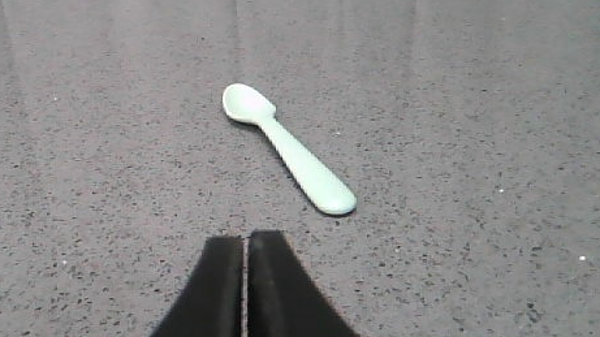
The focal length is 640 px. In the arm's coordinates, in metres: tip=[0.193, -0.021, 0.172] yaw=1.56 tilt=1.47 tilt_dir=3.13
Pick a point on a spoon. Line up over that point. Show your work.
Spoon: pixel (288, 148)
Going straight down, the gripper lands: below the picture
Gap right in the picture ≈ 0.032 m
Gap up in the picture ≈ 0.228 m
Picture right, in the arm's axes = (cos(yaw), sin(yaw)) = (cos(1.56), sin(1.56)) = (0.011, 1.000)
Picture up, in the arm's axes = (-sin(yaw), cos(yaw)) = (-1.000, 0.011)
Move = gap right · picture right + gap up · picture up = 0.032 · (0.011, 1.000) + 0.228 · (-1.000, 0.011) = (-0.228, 0.035) m
Goal = tip + move = (0.193, -0.021) + (-0.228, 0.035) = (-0.035, 0.014) m
Length of the move = √((-0.228)² + 0.035²) = 0.231 m
Lined up already (within 0.02 m)? 0.231 ≥ 0.02, so no
